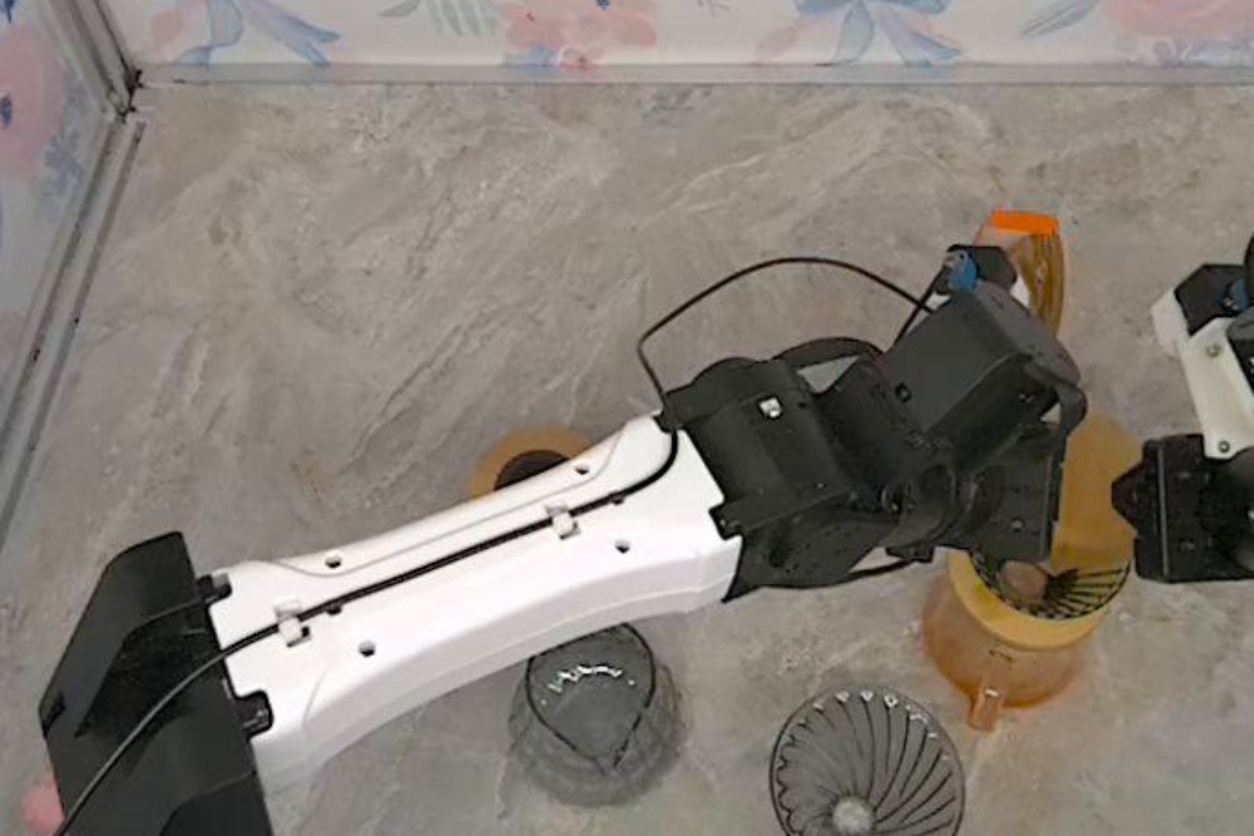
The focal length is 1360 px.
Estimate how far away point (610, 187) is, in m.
1.169
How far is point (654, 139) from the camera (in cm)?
120.6
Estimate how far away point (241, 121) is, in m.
1.224
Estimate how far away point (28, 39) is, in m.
1.149
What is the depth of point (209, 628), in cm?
44.0
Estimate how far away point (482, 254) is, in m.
1.122
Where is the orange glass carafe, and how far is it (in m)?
(995, 656), 0.834 m
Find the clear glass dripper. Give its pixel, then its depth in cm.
(873, 791), 82.3 cm
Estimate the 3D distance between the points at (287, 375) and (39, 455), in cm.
18.6
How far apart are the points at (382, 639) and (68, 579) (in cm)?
59.7
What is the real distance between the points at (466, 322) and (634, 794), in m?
0.391
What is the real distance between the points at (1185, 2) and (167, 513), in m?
0.954
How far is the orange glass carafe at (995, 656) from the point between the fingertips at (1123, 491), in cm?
16.4
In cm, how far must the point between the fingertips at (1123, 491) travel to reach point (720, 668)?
31.1
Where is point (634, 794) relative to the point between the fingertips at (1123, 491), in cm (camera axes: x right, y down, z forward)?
-26.7, 20.5, 9.9
